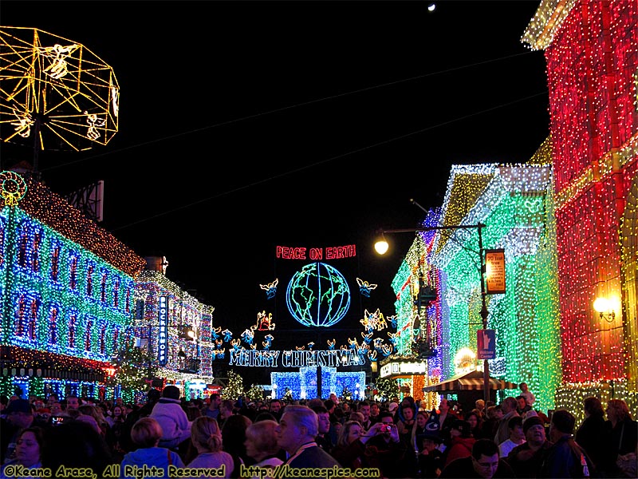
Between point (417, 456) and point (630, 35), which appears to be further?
point (630, 35)

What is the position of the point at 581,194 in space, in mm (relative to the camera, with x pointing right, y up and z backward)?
(6195, 1062, -19438)

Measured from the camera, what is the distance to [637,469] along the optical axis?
8.73 metres

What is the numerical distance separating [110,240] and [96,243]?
78.3 inches

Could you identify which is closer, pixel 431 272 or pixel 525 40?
pixel 525 40

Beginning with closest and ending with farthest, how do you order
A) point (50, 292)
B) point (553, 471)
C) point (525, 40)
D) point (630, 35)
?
point (553, 471), point (630, 35), point (525, 40), point (50, 292)

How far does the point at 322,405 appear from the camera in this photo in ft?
45.0

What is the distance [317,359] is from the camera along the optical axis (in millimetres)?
76812

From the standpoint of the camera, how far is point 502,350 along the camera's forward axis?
29.3 meters

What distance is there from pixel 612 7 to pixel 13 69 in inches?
896

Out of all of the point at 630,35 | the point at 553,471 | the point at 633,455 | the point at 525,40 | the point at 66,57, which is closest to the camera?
the point at 553,471

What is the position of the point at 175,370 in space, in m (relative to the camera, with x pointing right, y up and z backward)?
(-12.10, -10.96, -69.31)

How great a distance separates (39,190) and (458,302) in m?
20.7

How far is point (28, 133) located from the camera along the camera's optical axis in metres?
32.5

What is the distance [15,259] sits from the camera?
107 ft

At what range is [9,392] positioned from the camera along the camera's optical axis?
32.2 metres

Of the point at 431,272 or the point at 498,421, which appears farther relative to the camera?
the point at 431,272

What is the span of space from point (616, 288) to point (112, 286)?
37.5 metres

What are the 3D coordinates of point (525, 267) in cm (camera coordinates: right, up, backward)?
(652, -87, -2598)

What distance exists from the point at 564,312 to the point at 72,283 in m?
27.0

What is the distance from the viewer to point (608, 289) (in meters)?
17.7

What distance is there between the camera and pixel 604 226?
1816cm

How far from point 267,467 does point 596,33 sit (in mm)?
15906
